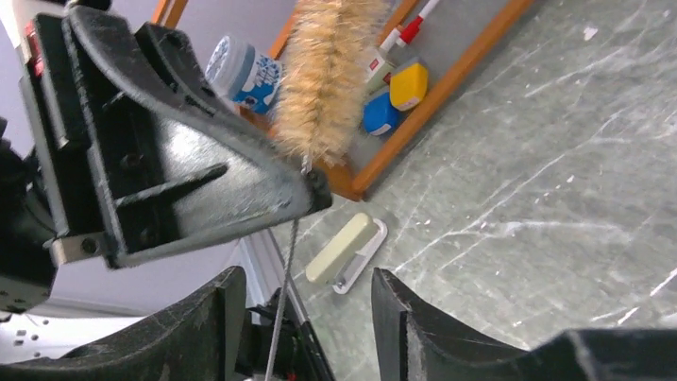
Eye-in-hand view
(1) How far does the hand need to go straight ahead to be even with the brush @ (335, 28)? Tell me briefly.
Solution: 0.031m forward.
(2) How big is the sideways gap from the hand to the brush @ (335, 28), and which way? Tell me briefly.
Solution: 0.009m right, more or less.
